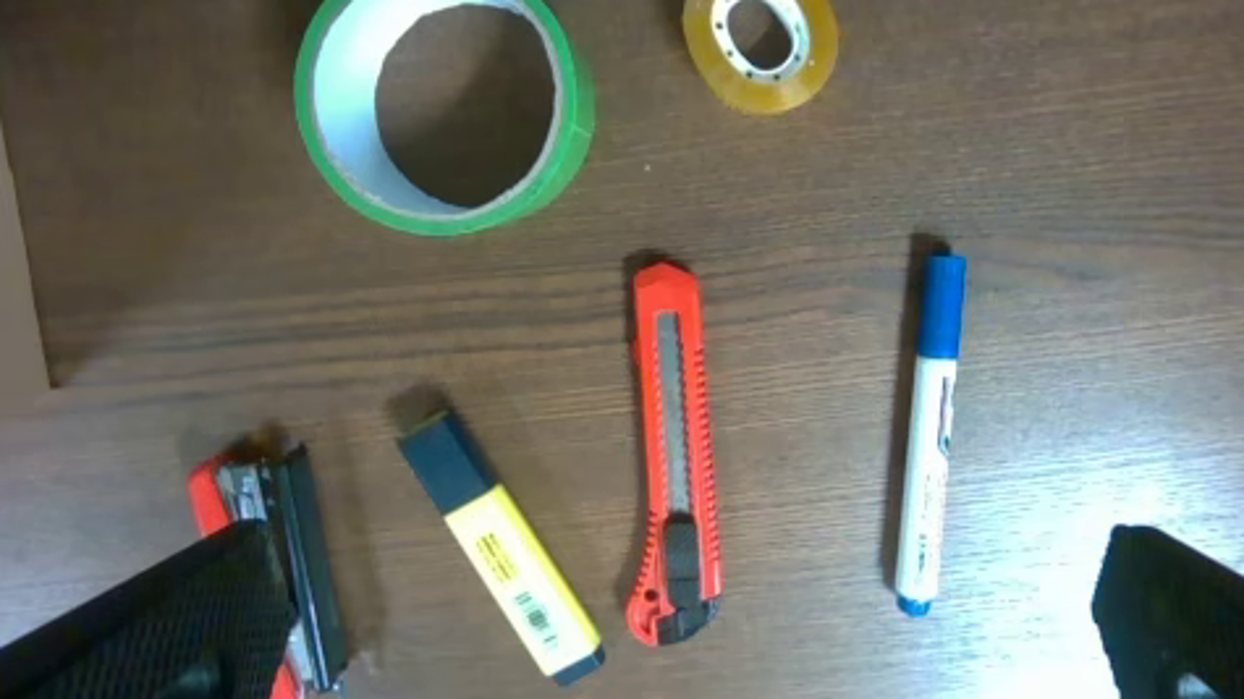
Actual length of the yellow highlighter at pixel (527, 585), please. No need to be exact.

close to 5 inches

